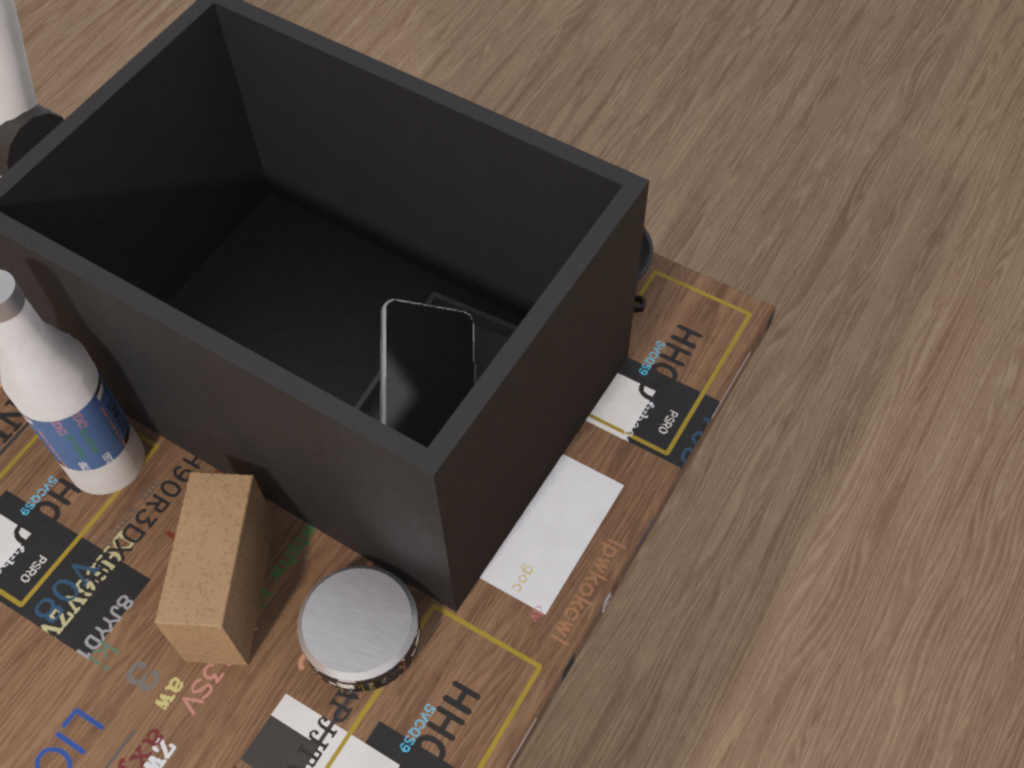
point-to-point distance the can @ <359, 628>–the box @ <216, 569>: 10.7 cm
deeper of the spot at <453, 325> and the box @ <216, 569>: the spot at <453, 325>
the can @ <359, 628> camera distance: 81.1 cm
distance the spot at <377, 555> to the bottle @ <65, 397>: 24.5 cm
the spot at <40, 666> / the spot at <453, 325> distance: 39.4 cm
depth of the bottle @ <65, 397>: 79.6 cm
the spot at <300, 315> distance from viewpoint: 99.1 cm
